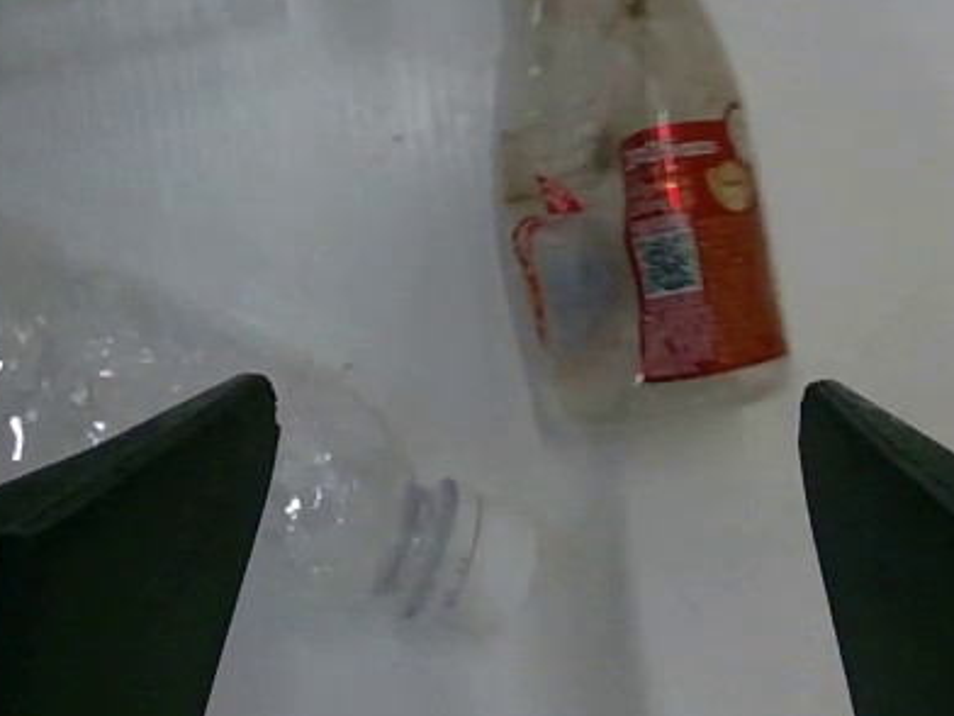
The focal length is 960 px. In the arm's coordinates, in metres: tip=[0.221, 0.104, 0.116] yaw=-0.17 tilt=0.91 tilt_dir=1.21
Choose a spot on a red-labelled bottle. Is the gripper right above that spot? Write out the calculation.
Red-labelled bottle: pixel (633, 213)
Spot straight below the gripper: (455, 357)
Error right in the picture ≈ 0.033 m
Error up in the picture ≈ 0.035 m
Picture right, in the arm's axes = (cos(yaw), sin(yaw)) = (cos(-0.17), sin(-0.17)) = (0.986, -0.169)
Picture up, in the arm's axes = (-sin(yaw), cos(yaw)) = (0.169, 0.986)
Move = error right × picture right + error up × picture up = 0.033 × (0.986, -0.169) + 0.035 × (0.169, 0.986) = (0.038, 0.029) m
Target = tip + move = (0.221, 0.104) + (0.038, 0.029) = (0.259, 0.133) m
Length of the move = √(0.038² + 0.029²) = 0.048 m
Lined up (within 0.02 m)? 0.048 ≥ 0.02, so no
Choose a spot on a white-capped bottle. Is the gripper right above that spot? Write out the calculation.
White-capped bottle: pixel (37, 410)
Spot straight below the gripper: (455, 357)
Error right in the picture ≈ -0.100 m
Error up in the picture ≈ -0.012 m
Picture right, in the arm's axes = (cos(yaw), sin(yaw)) = (cos(-0.17), sin(-0.17)) = (0.986, -0.169)
Picture up, in the arm's axes = (-sin(yaw), cos(yaw)) = (0.169, 0.986)
Move = error right × picture right + error up × picture up = -0.100 × (0.986, -0.169) + (-0.012) × (0.169, 0.986) = (-0.101, 0.005) m
Target = tip + move = (0.221, 0.104) + (-0.101, 0.005) = (0.120, 0.109) m
Length of the move = √((-0.101)² + 0.005²) = 0.101 m
Lined up (within 0.02 m)? 0.101 ≥ 0.02, so no
